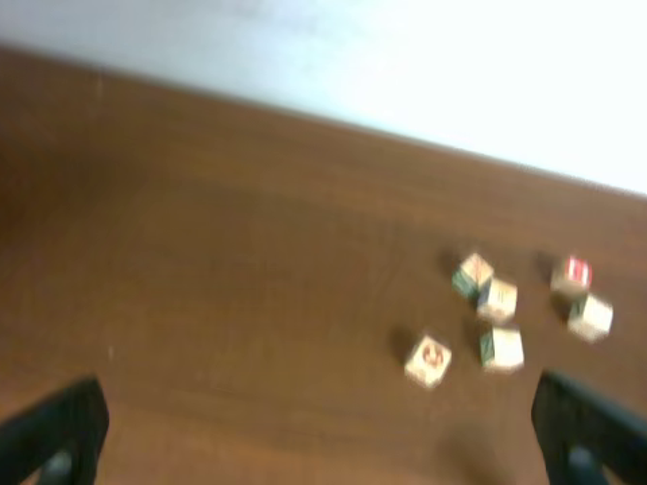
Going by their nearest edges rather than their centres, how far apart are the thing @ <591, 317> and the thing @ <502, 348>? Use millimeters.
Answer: about 81 mm
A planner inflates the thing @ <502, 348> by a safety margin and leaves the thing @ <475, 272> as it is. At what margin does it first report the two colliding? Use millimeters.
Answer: about 42 mm
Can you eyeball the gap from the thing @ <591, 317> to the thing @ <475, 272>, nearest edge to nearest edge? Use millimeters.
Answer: about 105 mm
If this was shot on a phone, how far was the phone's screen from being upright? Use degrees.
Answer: about 56 deg
